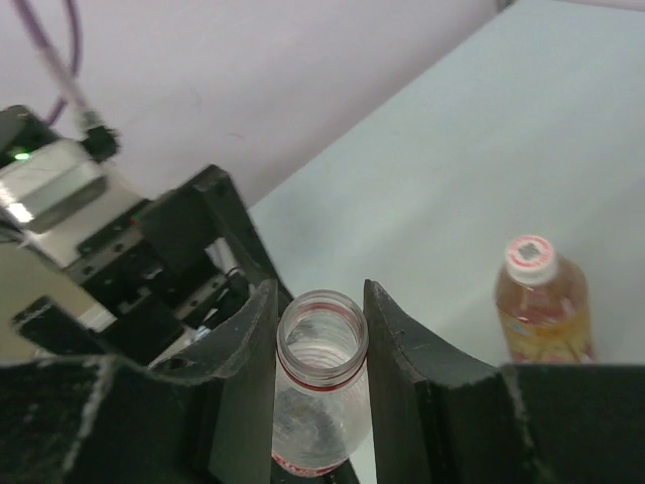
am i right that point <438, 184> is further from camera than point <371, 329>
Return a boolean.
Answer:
true
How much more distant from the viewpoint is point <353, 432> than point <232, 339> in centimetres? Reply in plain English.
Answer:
Relative to point <232, 339>, point <353, 432> is further back by 8.2 cm.
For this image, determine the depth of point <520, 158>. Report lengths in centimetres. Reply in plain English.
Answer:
From the lens, point <520, 158> is about 54.2 cm away.
